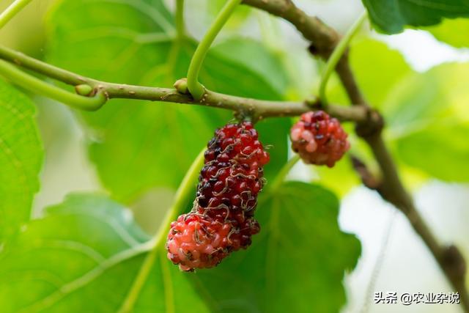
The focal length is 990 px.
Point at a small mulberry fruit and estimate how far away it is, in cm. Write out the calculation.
Location: (220, 201)
Endpoints: (193, 270), (251, 124)
Span in pixels = √((251 − 193)² + (270 − 124)²) = 157 px
True span ≈ 2.7 cm
Depth = focal length × true span / span in pixels = 990 × 2.7 / 157 = 17.0 cm
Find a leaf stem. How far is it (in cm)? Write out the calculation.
Location: (338, 56)
Endpoints: (319, 98), (365, 11)
Span in pixels = √((365 − 319)² + (98 − 11)²) = 98 px
True span ≈ 1.9 cm
Depth = focal length × true span / span in pixels = 990 × 1.9 / 98 = 19.2 cm
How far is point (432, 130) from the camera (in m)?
0.25
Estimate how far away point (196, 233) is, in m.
0.16
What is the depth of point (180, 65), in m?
0.23
